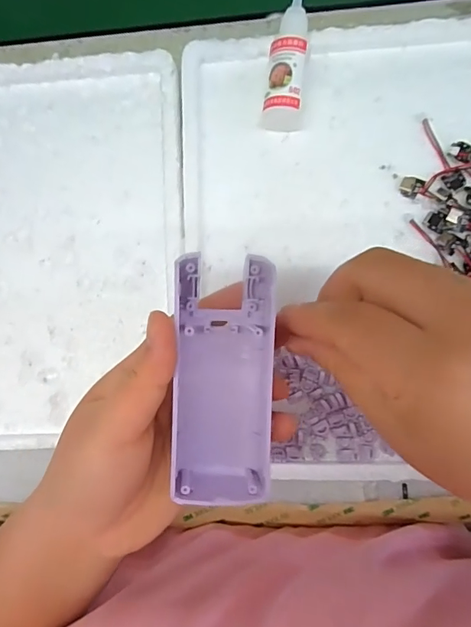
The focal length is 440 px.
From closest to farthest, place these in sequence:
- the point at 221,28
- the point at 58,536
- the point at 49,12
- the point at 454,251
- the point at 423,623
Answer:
1. the point at 423,623
2. the point at 58,536
3. the point at 454,251
4. the point at 221,28
5. the point at 49,12

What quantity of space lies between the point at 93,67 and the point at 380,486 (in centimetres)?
32.9

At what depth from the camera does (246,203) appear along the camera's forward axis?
0.285m

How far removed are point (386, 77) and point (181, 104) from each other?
0.127 m

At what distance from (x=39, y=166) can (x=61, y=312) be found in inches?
3.87

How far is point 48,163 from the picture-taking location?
29.3 cm

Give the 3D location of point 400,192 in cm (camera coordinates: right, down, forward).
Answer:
(10.0, -7.3, 27.6)

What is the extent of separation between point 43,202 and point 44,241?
26 mm

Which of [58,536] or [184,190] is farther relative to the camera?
[184,190]

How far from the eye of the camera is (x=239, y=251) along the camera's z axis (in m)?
0.283

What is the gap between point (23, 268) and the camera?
0.958ft

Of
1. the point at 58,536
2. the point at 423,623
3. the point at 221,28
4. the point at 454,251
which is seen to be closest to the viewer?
the point at 423,623

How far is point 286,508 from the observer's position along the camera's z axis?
0.931 ft

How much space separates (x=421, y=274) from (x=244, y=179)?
15.6cm

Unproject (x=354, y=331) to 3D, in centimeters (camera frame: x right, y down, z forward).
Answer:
(4.4, 0.7, 16.3)

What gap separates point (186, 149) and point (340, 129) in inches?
3.80

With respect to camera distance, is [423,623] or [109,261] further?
[109,261]

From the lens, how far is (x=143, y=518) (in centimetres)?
19.9

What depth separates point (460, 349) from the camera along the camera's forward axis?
138 mm

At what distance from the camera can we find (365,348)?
0.159 m

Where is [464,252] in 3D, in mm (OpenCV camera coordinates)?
(134, -35, 265)

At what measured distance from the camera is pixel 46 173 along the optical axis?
29.2 cm
